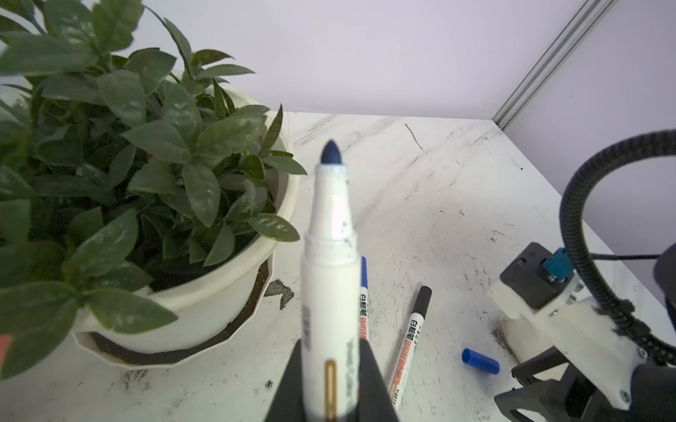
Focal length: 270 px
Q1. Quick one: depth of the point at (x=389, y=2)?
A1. ~39.0 centimeters.

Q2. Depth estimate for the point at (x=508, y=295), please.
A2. ~21.0 centimeters.

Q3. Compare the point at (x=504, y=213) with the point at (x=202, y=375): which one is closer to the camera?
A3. The point at (x=202, y=375).

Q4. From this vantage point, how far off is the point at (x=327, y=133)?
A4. ~43.9 centimeters.

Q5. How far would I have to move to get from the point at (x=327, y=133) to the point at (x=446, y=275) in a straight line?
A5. ~26.1 centimeters.

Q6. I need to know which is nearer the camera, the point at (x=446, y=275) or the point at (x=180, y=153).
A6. The point at (x=180, y=153).

